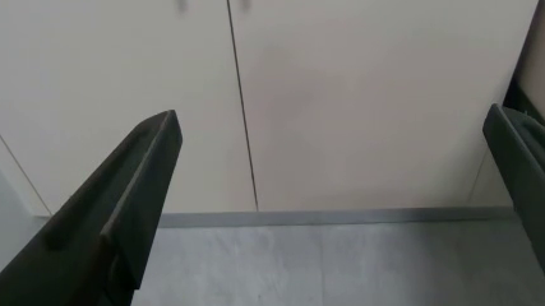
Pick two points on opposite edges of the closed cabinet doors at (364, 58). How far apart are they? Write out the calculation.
True span ≈ 40.2 cm
Endpoints: (238, 58), (516, 58)
Span in the image = 516 - 238 = 278 px
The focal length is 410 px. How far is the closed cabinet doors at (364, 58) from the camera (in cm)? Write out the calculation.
Depth = focal length × true span / span in the image = 410 × 40.2 / 278 = 59.3 cm
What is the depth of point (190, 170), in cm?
72.3
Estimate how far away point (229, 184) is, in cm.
75.4
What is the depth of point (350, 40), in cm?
56.9
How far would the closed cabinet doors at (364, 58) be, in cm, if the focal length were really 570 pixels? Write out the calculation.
Depth = focal length × true span / span in the image = 570 × 40.2 / 278 = 82.4 cm
